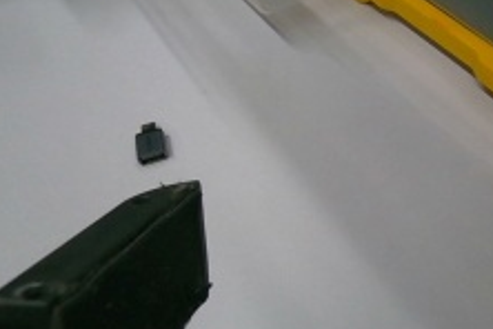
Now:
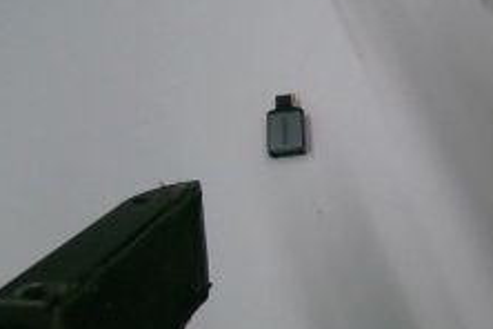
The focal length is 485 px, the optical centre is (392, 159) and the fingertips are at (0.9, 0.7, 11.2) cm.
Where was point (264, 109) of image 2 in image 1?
[133, 133]
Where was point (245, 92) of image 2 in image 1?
[117, 123]
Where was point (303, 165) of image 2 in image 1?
[166, 167]
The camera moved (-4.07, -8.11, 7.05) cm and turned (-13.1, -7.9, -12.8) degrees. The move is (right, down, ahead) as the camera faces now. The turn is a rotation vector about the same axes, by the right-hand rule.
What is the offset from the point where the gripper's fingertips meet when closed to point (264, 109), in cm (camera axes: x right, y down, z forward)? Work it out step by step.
Same point in image 1: (133, 133)
Lens distortion: small
With the camera's turn undone = (133, 133) rotated by (13.1, 7.9, 12.8) degrees = (227, -26)
Disparity in y = -26 - 109 = -135 px
Pixels from centre = -26 - 159 = -185 px
Depth = (focal length * move down - pixels from centre * move ahead) / disparity = (485 * (-8.11) - (-185) * 7.05) / (-135) = (-3933.35 - (-1304.25)) / (-135) = -2629.1 / (-135) = 19.5 cm
Right of the camera = (x - centre x) * depth / focal length = (264 - 392) * 19.5 / 485 = -5.1 cm
Down from the camera = (y - centre y) * depth / focal length = (109 - 159) * 19.5 / 485 = -2.0 cm
From the fingertips = (right, down, depth) - fingertips = (-5.1, -2.0, 19.5) - (0.9, 0.7, 11.2) = (-6.0, -2.7, 8.3) cm
Between the fingers? no
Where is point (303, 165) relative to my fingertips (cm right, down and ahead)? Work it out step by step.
Same point in image 1: (166, 167)
Lens distortion: small
With the camera's turn undone = (166, 167) rotated by (13.1, 7.9, 12.8) degrees = (253, 15)
Disparity in y = 15 - 165 = -150 px
Pixels from centre = 15 - 159 = -144 px
Depth = (focal length * move down - pixels from centre * move ahead) / disparity = (485 * (-8.11) - (-144) * 7.05) / (-150) = (-3933.35 - (-1015.2)) / (-150) = -2918.15 / (-150) = 19.5 cm
Right of the camera = (x - centre x) * depth / focal length = (303 - 392) * 19.5 / 485 = -3.6 cm
Down from the camera = (y - centre y) * depth / focal length = (165 - 159) * 19.5 / 485 = 0.2 cm
From the fingertips = (right, down, depth) - fingertips = (-3.6, 0.2, 19.5) - (0.9, 0.7, 11.2) = (-4.5, -0.5, 8.3) cm
Between the fingers? no
